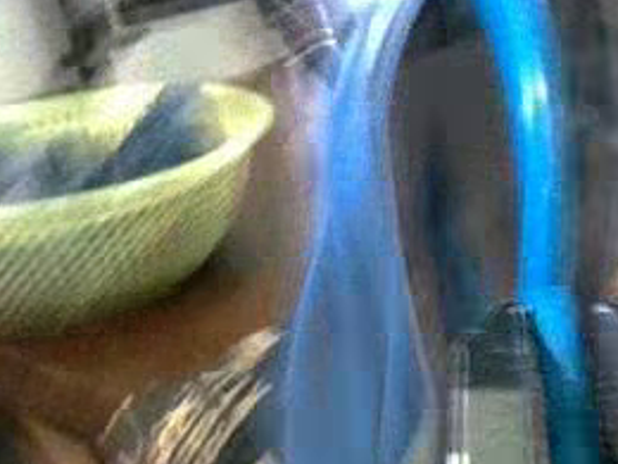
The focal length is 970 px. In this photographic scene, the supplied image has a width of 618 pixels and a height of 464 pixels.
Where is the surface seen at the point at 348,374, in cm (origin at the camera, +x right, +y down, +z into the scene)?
(0.6, 2.1, 14.6)

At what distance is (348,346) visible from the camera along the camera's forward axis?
145 mm

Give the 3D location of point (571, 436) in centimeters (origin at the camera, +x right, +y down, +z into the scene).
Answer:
(2.4, 1.9, 8.6)

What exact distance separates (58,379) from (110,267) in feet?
0.27

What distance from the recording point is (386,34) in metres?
0.13

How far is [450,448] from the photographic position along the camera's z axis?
0.250 feet

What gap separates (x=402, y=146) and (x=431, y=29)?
1.8 centimetres

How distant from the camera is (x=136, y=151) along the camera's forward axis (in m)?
0.85

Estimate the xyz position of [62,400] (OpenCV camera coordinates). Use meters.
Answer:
(-0.144, 0.100, 0.612)

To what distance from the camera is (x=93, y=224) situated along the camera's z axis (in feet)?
2.11

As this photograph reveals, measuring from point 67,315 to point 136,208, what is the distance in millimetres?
94

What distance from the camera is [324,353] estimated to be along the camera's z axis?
14.8cm

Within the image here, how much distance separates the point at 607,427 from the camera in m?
0.08

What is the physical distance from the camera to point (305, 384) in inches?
6.00

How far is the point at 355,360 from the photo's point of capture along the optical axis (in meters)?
0.14
